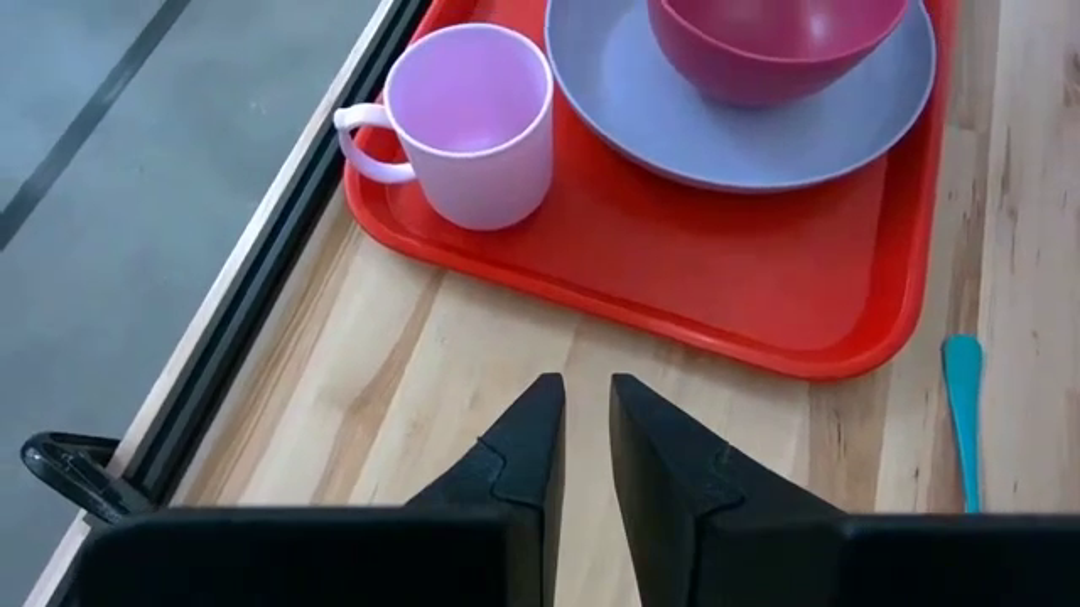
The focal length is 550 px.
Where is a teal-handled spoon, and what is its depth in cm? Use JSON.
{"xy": [962, 351], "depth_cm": 30.8}
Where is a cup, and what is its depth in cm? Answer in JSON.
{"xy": [469, 83], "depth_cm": 31.1}
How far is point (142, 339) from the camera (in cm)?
126.2
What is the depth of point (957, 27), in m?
0.40
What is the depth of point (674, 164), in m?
0.35
